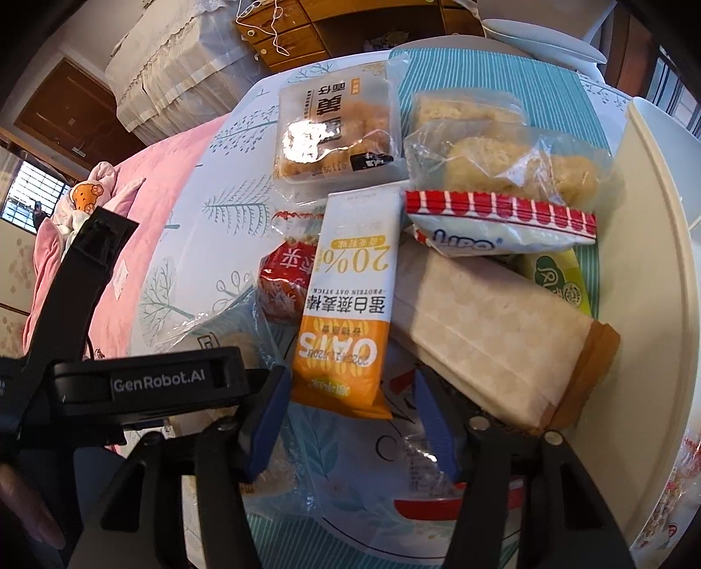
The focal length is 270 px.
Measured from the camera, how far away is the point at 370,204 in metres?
0.130

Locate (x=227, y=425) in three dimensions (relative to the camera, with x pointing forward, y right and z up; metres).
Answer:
(0.075, -0.041, -0.041)

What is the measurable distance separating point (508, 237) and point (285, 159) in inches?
5.82

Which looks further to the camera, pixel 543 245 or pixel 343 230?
pixel 343 230

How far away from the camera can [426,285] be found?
126 millimetres

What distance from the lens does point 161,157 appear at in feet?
2.176

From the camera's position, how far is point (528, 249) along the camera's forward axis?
2.94 inches

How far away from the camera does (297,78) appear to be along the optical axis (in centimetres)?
26.7

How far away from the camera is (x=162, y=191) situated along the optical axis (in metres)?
0.565

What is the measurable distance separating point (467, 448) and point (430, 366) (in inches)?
2.02

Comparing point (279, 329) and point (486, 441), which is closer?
point (486, 441)

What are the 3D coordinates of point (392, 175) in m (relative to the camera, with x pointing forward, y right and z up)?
(0.139, 0.023, 0.071)

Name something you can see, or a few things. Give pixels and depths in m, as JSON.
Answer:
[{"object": "orange-white oat stick packet", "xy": [345, 307], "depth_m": 0.122}]

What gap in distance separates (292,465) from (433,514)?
0.098 metres

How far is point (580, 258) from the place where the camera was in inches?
4.45

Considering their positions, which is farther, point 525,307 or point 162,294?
point 162,294

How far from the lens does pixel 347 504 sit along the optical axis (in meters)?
0.130

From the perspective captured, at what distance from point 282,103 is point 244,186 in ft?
0.318
